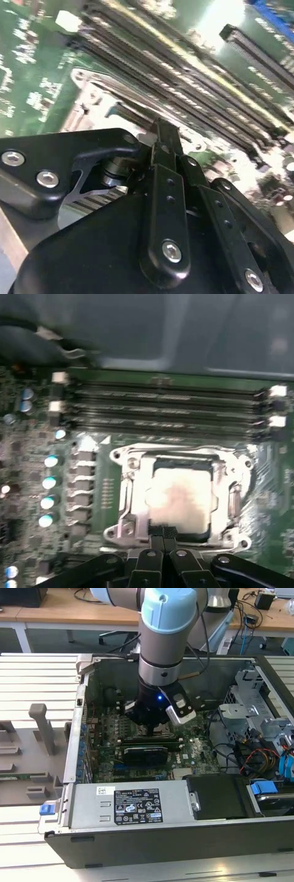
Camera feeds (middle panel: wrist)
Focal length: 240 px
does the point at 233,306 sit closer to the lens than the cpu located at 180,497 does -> yes
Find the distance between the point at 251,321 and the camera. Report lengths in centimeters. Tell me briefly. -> The point at 251,321 has a depth from the camera of 11.4 cm.
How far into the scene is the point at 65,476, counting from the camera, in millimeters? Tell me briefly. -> The estimated depth of the point at 65,476 from the camera is 177 mm.
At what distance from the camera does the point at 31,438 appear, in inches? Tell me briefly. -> The point at 31,438 lies at roughly 7.1 in from the camera.
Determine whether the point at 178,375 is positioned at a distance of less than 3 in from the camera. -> no
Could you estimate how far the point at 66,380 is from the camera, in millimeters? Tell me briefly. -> The point at 66,380 has a depth from the camera of 168 mm.
